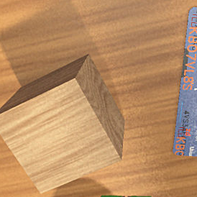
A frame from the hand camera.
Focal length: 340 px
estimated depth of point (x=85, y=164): 15.6cm
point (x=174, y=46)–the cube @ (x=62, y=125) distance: 7.3cm
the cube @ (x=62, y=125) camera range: 15.0cm
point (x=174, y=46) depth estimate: 17.5cm
